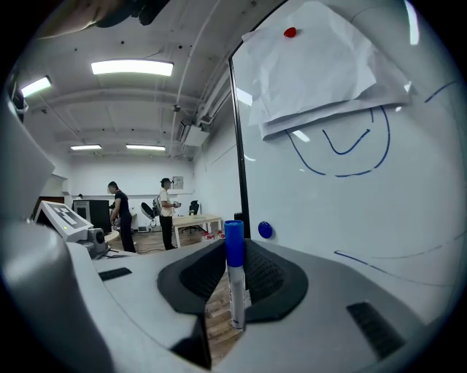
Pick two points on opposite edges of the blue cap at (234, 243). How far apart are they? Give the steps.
Physical span ~ 1.7 cm
Edges: (225, 243), (244, 243)
Span in pixels = 244 - 225 = 19 px
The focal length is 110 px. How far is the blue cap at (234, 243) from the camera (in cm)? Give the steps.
Depth = focal length * physical span / span in pixels = 110 * 1.7 / 19 = 9.8 cm
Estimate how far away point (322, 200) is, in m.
0.107
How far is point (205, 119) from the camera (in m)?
2.073
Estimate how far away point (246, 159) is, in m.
0.220
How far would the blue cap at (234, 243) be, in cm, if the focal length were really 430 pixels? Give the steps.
Depth = focal length * physical span / span in pixels = 430 * 1.7 / 19 = 38.5 cm
